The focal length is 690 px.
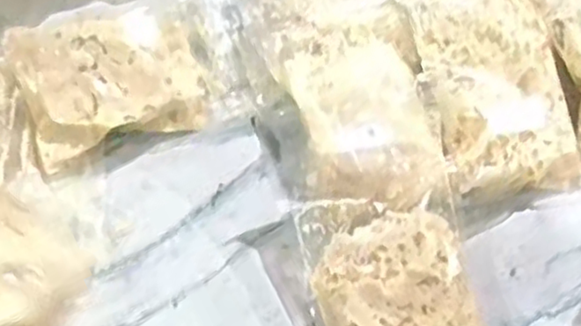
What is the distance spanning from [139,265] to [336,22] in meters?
0.26

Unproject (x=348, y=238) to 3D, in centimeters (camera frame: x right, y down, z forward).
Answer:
(4.5, 5.9, 53.9)

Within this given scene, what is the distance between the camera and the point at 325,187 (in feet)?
1.79

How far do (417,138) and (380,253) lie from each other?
0.10 metres

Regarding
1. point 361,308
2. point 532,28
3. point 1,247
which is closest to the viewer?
point 1,247

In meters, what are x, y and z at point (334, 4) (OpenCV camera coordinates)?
(0.037, -0.134, 0.588)

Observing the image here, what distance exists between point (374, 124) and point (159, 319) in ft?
0.76

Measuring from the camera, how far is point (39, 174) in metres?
0.58

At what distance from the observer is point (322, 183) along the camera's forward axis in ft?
1.79

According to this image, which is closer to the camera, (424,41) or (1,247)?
(1,247)

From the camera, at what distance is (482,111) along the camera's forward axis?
54.9 cm

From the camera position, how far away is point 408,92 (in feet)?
1.85

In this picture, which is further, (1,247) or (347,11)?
(347,11)

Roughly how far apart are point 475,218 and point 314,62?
18.6cm

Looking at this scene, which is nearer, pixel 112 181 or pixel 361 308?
pixel 361 308

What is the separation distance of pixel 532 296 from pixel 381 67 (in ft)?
0.74

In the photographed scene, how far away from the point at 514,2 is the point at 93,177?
384mm

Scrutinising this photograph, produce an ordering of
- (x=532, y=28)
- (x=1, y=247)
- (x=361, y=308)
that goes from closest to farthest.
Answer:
(x=1, y=247)
(x=361, y=308)
(x=532, y=28)

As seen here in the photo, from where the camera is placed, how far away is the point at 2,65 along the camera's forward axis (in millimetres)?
599

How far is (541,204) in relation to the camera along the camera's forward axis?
0.57 metres

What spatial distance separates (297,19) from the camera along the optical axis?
0.59 metres

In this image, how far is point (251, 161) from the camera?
0.59 metres

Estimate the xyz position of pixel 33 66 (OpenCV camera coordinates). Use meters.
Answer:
(-0.216, -0.081, 0.595)
